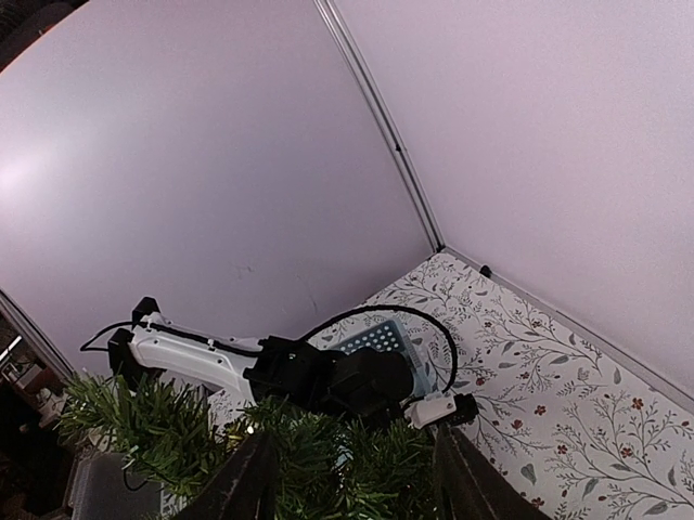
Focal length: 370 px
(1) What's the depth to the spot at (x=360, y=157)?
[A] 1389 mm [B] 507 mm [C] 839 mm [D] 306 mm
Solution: [C]
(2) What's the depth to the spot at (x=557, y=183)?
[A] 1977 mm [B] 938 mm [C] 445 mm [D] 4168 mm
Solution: [C]
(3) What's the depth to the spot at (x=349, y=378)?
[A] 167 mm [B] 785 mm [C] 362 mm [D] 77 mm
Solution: [C]
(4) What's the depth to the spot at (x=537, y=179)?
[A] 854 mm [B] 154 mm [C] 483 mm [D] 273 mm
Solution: [C]
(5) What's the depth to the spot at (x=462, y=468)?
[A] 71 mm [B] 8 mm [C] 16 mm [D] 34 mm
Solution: [A]
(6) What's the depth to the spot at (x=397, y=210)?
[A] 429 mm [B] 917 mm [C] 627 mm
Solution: [B]
